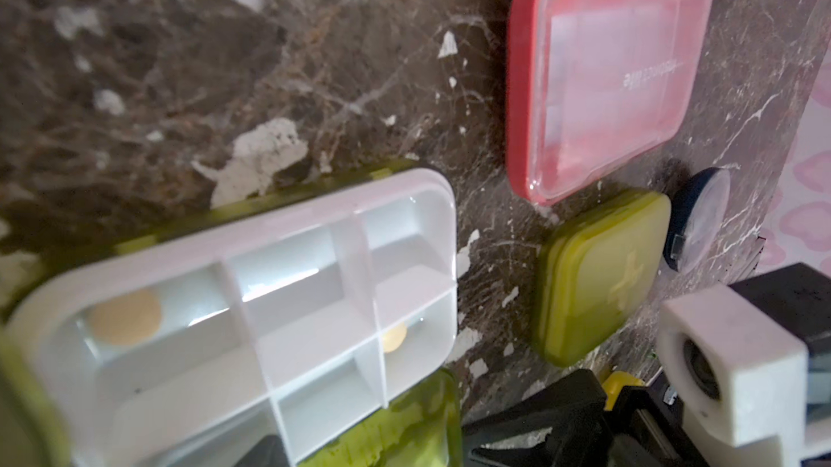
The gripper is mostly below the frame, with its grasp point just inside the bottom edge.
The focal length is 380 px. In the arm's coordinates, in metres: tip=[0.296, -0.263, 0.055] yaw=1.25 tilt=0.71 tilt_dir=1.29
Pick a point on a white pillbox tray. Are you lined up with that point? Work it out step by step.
White pillbox tray: pixel (243, 324)
Going straight down, the gripper lands at: (386, 389)
Gap right in the image ≈ -0.030 m
Gap up in the image ≈ 0.033 m
Image right, in the arm's axes = (cos(yaw), sin(yaw)) = (cos(1.25), sin(1.25)) = (0.315, 0.949)
Image up, in the arm's axes = (-sin(yaw), cos(yaw)) = (-0.949, 0.315)
Move = gap right × image right + gap up × image up = -0.030 × (0.315, 0.949) + 0.033 × (-0.949, 0.315) = (-0.041, -0.018) m
Target = tip + move = (0.296, -0.263) + (-0.041, -0.018) = (0.255, -0.281) m
Distance to move = √((-0.041)² + (-0.018)²) = 0.045 m
Lined up (within 0.02 m)? 0.045 ≥ 0.02, so no
